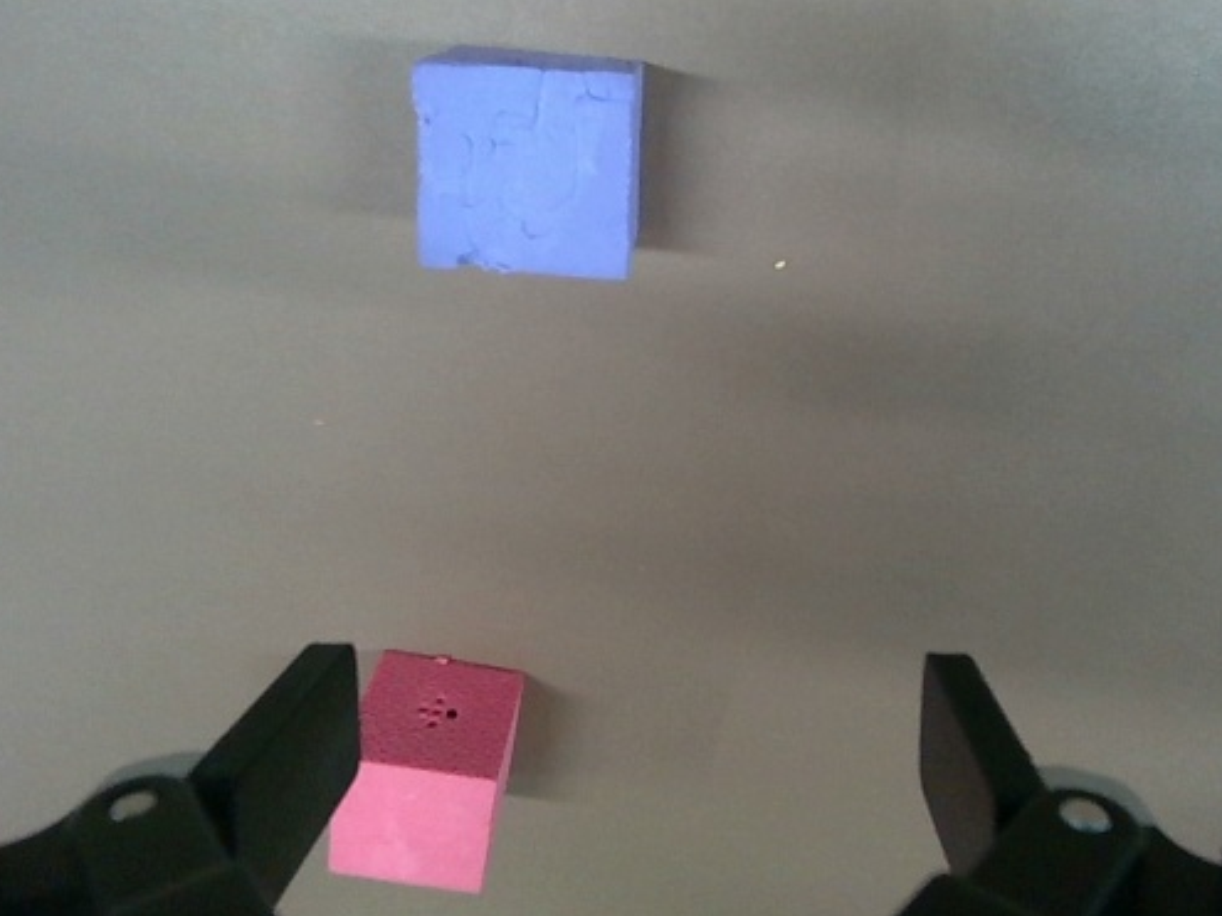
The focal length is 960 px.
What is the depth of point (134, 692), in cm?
41.1
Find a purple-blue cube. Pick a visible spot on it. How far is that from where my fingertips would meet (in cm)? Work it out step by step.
Where the fingertips would meet: pixel (641, 705), depth ≈ 16.4 cm
Purple-blue cube: pixel (527, 134), depth ≈ 26.8 cm
Ahead = object depth − fingertip depth = 26.8 − 16.4 = 10.4 cm
Right of the fingertips ≈ -3.9 cm
Down from the fingertips ≈ -12.1 cm
Distance = √(ahead² + right² + down²) = √(10.4² + (-3.9)² + (-12.1)²) = 16.4 cm
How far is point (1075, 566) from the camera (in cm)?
38.4
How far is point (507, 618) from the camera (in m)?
0.396
